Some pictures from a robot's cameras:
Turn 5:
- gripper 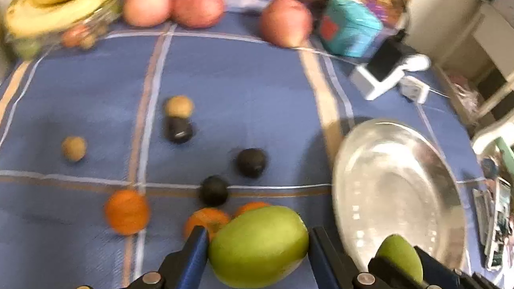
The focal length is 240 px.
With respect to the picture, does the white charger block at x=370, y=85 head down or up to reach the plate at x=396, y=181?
down
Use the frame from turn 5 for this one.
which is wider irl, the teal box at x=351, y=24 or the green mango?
teal box
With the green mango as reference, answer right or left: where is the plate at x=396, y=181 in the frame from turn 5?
right
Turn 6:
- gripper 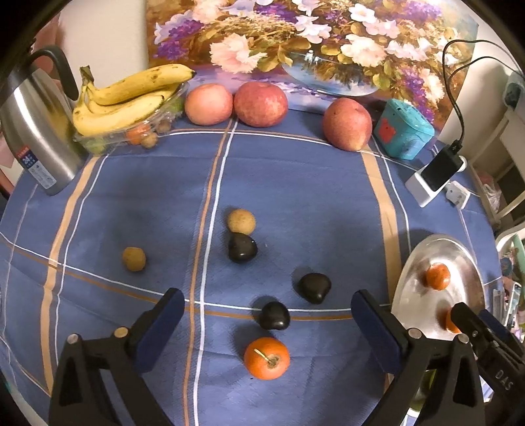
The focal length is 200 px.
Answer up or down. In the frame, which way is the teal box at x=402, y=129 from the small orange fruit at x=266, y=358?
up
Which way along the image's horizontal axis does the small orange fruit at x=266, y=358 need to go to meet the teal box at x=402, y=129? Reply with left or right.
right
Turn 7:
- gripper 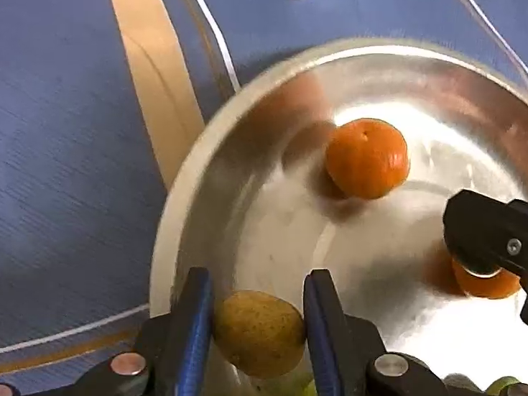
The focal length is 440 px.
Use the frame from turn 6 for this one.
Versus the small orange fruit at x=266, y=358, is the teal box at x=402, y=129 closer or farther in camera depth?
farther
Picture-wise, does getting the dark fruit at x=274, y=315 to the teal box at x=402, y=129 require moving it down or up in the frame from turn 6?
up
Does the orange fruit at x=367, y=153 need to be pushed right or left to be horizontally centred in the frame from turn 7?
left
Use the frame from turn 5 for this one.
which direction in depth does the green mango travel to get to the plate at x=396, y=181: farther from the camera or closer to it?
farther
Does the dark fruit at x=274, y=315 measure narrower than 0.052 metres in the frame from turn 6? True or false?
True
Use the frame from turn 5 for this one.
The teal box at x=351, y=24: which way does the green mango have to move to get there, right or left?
right
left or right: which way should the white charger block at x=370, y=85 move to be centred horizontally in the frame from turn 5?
left
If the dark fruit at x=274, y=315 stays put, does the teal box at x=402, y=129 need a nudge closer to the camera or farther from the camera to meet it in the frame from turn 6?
closer
